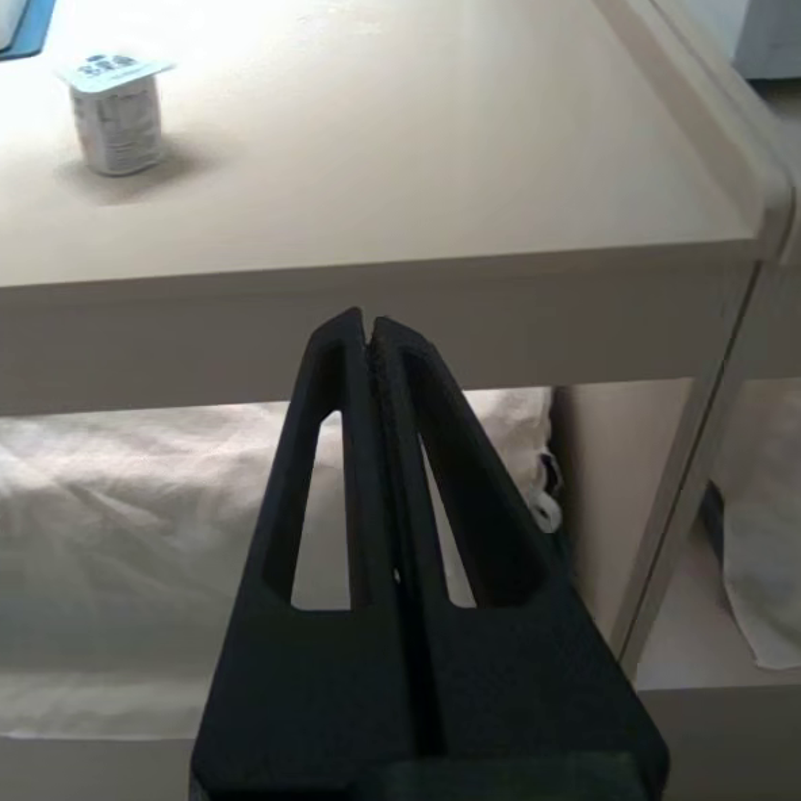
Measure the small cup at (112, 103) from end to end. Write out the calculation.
True span ≈ 6.9 cm
Endpoints: (109, 176), (115, 53)
Span in the image = √((115 − 109)² + (176 − 53)²) = 123 px
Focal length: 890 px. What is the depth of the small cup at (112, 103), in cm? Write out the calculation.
Distance = focal length × true span ÷ span in the image = 890 × 6.9 ÷ 123 = 49.9 cm
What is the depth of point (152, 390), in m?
0.51
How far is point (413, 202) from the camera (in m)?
0.48
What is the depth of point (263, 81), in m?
0.61
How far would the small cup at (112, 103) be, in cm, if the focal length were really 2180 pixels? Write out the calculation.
Distance = focal length × true span ÷ span in the image = 2180 × 6.9 ÷ 123 = 122.3 cm
